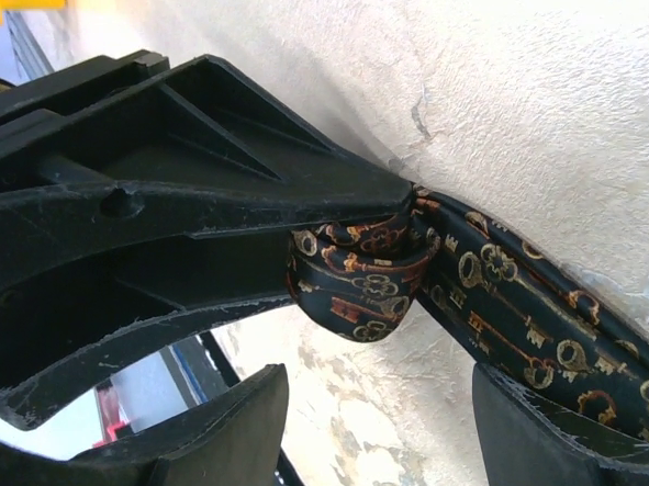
1. I'm trying to figure out how much farther back the point at <135, 34> is than the point at <638, 459>. Any idea?
27.7 cm
2. When you look at this photo, can you tell me which of the two, the point at <557, 221> or the small roll near <360, 278>, is positioned farther away from the camera that took it?
the small roll near <360, 278>
3. Is the separation between the point at <62, 270> and the camera under 30 cm? Yes or no?
yes
4. How far off is the point at <595, 183> from whoever took this picture?
10.5 cm
5. What's the range from the camera to the point at <594, 436>?
7.6 cm
6. I want to know how far the small roll near <360, 278> is from the point at <557, 221>.
5.5 cm
7. Report the point-to-point distance between the point at <638, 459> and the point at <129, 334>.
13.1 cm
8. please estimate depth for the point at <129, 334>
14.5 cm
